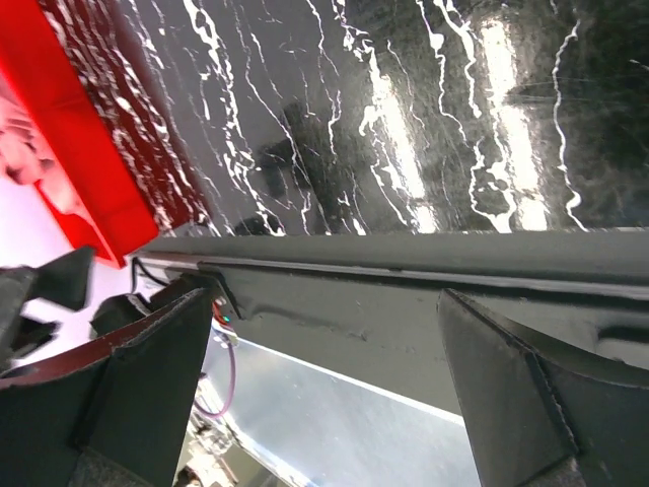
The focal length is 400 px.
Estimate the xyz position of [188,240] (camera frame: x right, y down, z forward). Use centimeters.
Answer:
(-19.5, -1.0, 55.1)

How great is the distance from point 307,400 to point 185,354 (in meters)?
0.437

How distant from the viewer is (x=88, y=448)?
0.243 ft

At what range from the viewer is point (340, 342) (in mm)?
387

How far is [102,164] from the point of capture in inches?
20.92

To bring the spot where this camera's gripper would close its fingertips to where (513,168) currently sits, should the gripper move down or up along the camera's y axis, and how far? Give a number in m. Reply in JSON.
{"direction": "up", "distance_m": 0.058}

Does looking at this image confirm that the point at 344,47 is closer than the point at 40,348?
Yes

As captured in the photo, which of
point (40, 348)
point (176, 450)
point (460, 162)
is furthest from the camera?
point (40, 348)

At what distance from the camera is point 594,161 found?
0.167 meters

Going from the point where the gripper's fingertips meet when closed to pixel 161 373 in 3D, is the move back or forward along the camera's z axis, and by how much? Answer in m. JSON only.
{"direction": "back", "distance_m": 0.043}

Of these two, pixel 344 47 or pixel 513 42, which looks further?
pixel 344 47

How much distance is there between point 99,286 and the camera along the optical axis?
783 mm

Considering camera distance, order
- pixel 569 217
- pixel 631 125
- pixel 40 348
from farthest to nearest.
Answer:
pixel 40 348, pixel 569 217, pixel 631 125

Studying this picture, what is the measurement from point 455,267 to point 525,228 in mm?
58

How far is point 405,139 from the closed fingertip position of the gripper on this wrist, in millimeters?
120

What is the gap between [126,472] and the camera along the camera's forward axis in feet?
0.287

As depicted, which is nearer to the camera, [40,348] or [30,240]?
[40,348]

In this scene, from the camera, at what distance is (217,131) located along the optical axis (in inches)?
13.85

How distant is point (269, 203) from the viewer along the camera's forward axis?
354 millimetres

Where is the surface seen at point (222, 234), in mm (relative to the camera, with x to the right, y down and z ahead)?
(-121, -15, 454)

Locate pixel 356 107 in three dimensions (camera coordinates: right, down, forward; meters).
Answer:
(0.017, -0.084, 0.237)

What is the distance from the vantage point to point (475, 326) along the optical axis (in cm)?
11.5

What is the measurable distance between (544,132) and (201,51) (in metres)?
0.260

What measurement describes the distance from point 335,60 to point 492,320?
181 millimetres

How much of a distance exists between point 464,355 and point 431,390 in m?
0.219

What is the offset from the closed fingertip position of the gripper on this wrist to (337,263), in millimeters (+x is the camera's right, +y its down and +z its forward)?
(9, -6, 186)

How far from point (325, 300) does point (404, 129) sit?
0.193 meters
